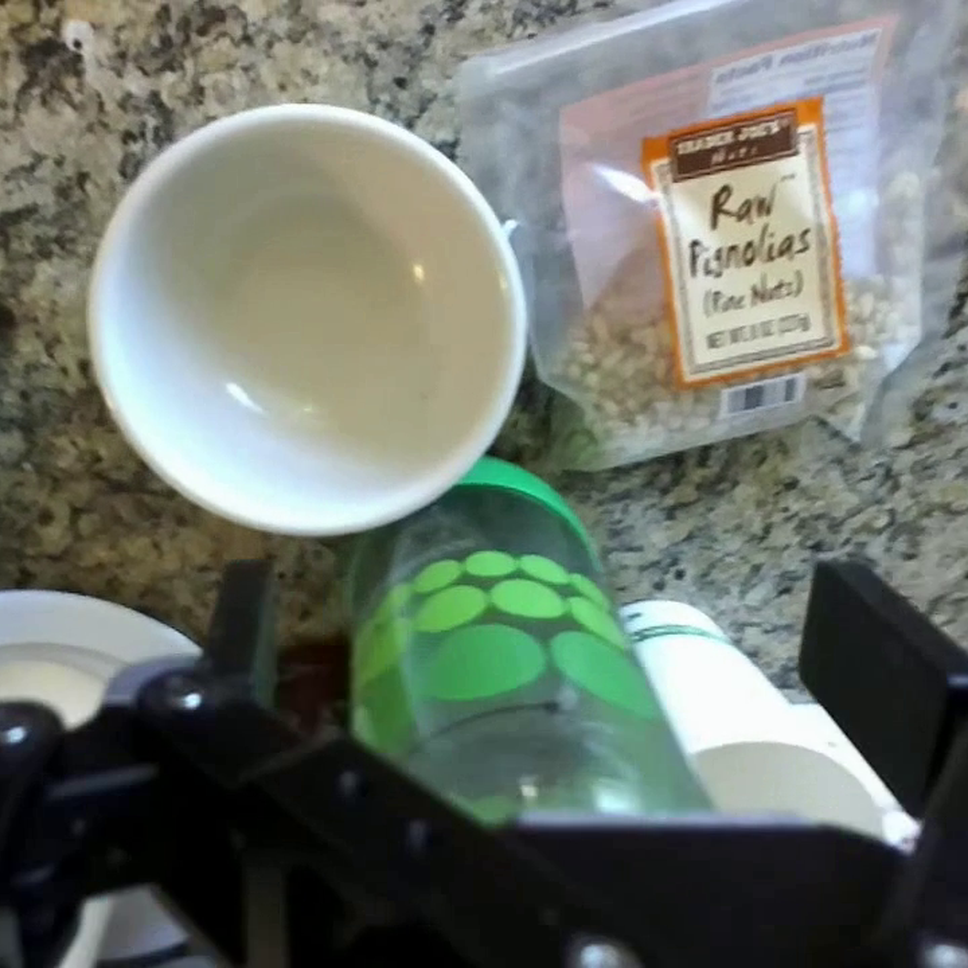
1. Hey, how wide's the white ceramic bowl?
13.1cm
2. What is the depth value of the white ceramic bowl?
34.9cm
